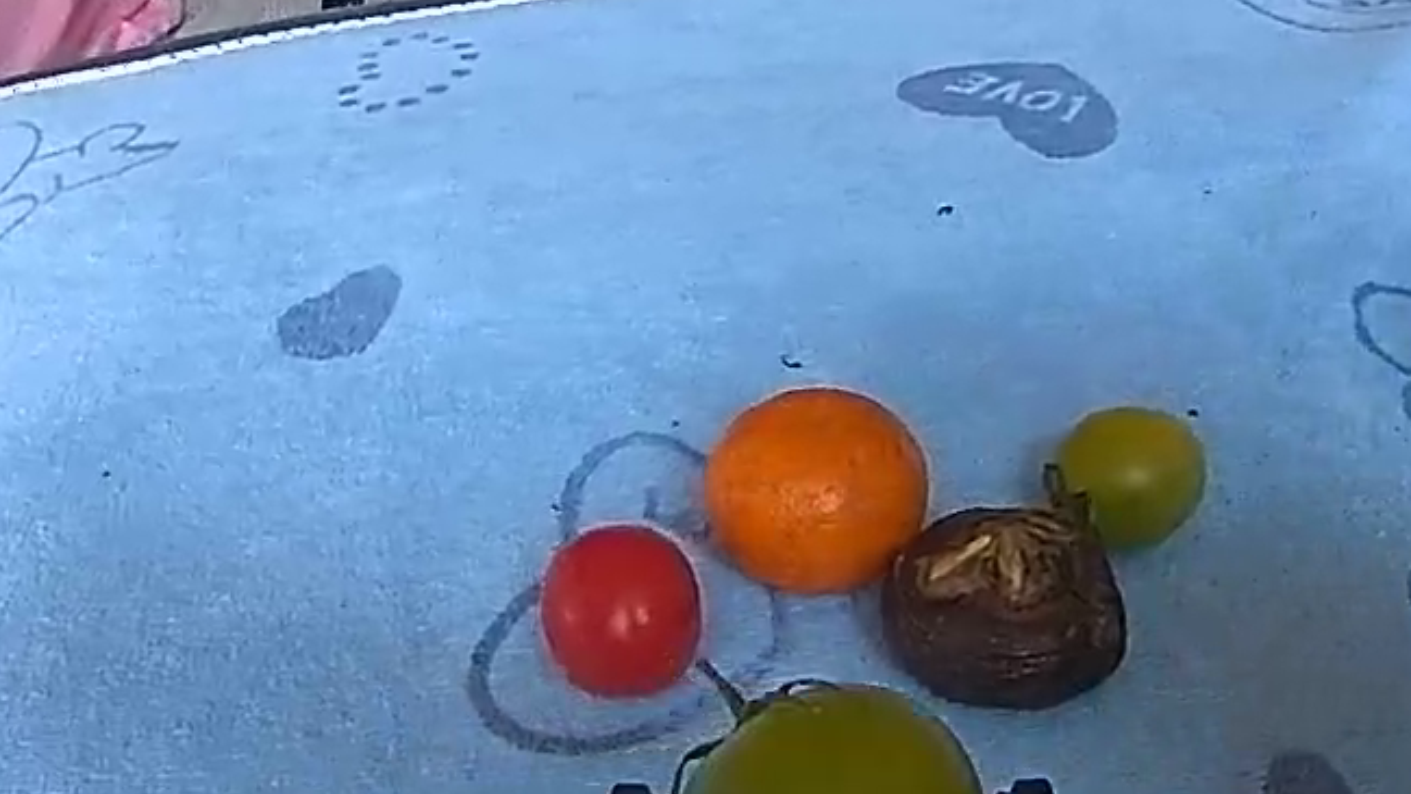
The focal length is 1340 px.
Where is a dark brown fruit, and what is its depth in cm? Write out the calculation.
Pixel: (1009, 608)
Edges: (897, 660), (1111, 559)
Apparent size = √((1111 − 897)² + (660 − 559)²) = 237 px
Physical size ≈ 4.1 cm
Distance = focal length × physical size / apparent size = 1340 × 4.1 / 237 = 23.2 cm
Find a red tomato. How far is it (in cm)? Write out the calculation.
Pixel: (622, 608)
Edges: (620, 525), (620, 699)
Apparent size = 699 − 525 = 174 px
Physical size ≈ 2.9 cm
Distance = focal length × physical size / apparent size = 1340 × 2.9 / 174 = 22.3 cm
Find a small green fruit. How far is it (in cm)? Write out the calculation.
Pixel: (1133, 477)
Edges: (1086, 417), (1186, 522)
Apparent size = √((1186 − 1086)² + (522 − 417)²) = 145 px
Physical size ≈ 2.7 cm
Distance = focal length × physical size / apparent size = 1340 × 2.7 / 145 = 25.0 cm
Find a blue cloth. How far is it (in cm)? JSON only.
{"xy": [85, 614], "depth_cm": 23.3}
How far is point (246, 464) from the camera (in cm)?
27.1
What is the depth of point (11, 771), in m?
0.203
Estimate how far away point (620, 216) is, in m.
0.350
